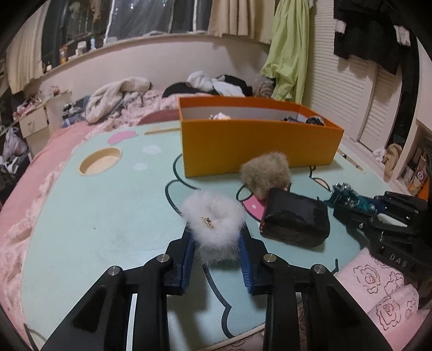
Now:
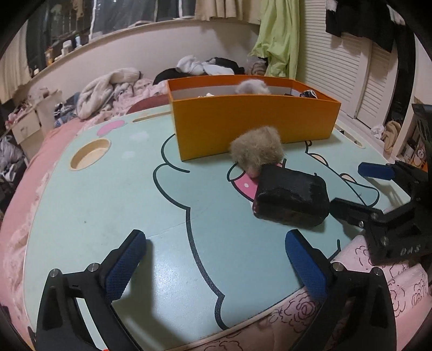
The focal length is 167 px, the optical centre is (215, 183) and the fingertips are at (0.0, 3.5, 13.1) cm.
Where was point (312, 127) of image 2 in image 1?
[317, 153]
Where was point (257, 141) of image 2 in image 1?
[268, 166]
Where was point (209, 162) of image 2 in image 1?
[217, 181]
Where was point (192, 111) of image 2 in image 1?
[203, 132]
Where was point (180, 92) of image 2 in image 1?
[190, 110]
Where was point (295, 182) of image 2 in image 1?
[300, 206]
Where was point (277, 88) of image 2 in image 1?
[284, 112]
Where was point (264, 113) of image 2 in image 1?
[273, 140]
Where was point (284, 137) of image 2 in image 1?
[291, 163]
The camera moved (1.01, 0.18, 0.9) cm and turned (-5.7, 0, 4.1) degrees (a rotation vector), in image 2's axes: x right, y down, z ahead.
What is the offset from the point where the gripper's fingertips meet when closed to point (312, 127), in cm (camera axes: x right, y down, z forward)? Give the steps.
Same point in image 1: (317, 153)
Lens distortion: too large to triangulate
Depth ≈ 19.1 cm
Right of the camera ≈ 13.2 cm
Down from the camera ≈ -7.6 cm
Offset = (right, down, depth) − fingertips = (13.2, -7.6, 19.1) − (0.0, 3.5, 13.1) = (13.2, -11.1, 6.0) cm
Is that point where the fingertips would close? no
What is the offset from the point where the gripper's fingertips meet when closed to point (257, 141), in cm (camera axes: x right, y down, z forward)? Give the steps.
Same point in image 1: (268, 166)
Lens distortion: small
Without the rotation = (268, 166) rotated by (5.7, 0, -4.1) degrees = (267, 145)
Parallax in x = 267 − 257 = 10 px
Pixels from centre = 267 − 215 = 52 px
Depth = (focal length × move right − pixels from centre × move ahead) / parallax = (167 × 1.01 − 52 × 0.9) / 10 = (168.67 − 46.8) / 10 = 121.87 / 10 = 12.2 cm
Right of the camera ≈ 3.2 cm
Down from the camera ≈ -3.2 cm
Offset = (right, down, depth) − fingertips = (3.2, -3.2, 12.2) − (0.0, 3.5, 13.1) = (3.2, -6.7, -0.9) cm
Is that point where the fingertips would close? no
